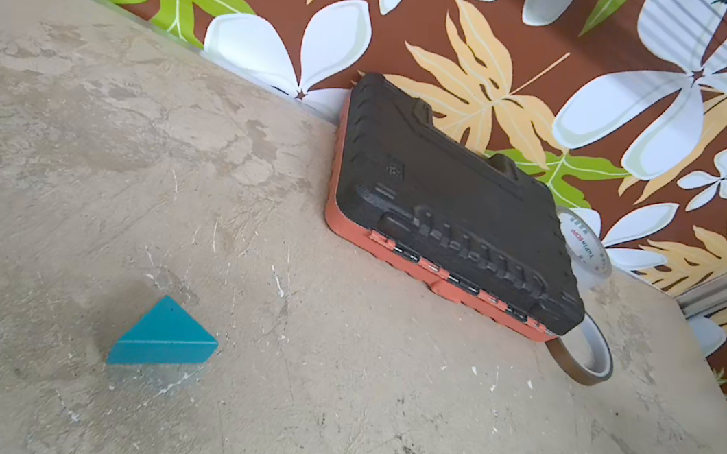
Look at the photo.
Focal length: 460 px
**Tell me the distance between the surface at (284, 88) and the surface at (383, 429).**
35.5 centimetres

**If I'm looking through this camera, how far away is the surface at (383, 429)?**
33.0 centimetres

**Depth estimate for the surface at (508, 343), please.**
47.5 centimetres

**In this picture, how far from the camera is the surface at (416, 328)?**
40.9 centimetres

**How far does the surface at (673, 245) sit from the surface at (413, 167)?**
52.3 centimetres

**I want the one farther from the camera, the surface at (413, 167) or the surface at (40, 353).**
The surface at (413, 167)

